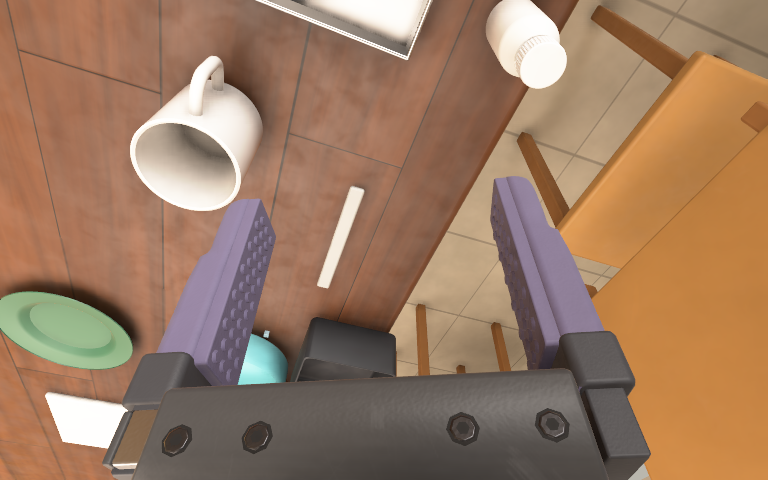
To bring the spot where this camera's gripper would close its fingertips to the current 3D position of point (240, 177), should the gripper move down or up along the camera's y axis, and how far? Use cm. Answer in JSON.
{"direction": "up", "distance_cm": 4.6}

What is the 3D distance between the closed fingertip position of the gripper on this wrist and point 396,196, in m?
0.374

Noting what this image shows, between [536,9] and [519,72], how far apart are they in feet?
0.222

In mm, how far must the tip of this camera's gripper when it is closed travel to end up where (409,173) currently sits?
357

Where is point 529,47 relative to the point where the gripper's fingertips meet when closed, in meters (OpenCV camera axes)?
(0.102, -0.123, 0.160)

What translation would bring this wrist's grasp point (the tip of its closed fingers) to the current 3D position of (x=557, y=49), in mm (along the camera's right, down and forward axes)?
(120, -120, 155)

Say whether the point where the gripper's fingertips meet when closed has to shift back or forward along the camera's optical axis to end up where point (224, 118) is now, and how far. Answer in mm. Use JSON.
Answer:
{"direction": "forward", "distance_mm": 242}

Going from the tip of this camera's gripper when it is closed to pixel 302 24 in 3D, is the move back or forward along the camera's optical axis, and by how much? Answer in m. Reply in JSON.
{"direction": "forward", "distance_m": 0.250}

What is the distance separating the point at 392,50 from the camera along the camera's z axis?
1.180 feet

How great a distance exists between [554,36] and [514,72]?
0.036 m

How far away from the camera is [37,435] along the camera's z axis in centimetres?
95.7

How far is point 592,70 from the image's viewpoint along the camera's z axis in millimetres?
1147

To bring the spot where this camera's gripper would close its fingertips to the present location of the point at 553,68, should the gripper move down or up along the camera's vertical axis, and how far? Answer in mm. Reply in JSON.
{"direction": "up", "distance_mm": 110}

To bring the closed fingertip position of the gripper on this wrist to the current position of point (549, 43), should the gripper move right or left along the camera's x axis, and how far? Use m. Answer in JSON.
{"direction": "right", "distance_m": 0.113}

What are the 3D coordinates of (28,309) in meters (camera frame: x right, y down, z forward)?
(-0.546, 0.107, 0.645)

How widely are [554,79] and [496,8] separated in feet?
0.348

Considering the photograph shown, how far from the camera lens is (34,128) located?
0.454 meters

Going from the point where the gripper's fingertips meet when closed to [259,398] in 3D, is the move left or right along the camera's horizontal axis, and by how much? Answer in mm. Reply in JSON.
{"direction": "left", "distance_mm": 19}

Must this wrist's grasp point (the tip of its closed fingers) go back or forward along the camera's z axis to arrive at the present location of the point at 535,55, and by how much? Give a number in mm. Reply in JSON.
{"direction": "forward", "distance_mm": 158}

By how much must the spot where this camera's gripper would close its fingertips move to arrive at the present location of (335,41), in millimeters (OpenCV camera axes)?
(-43, -174, 259)
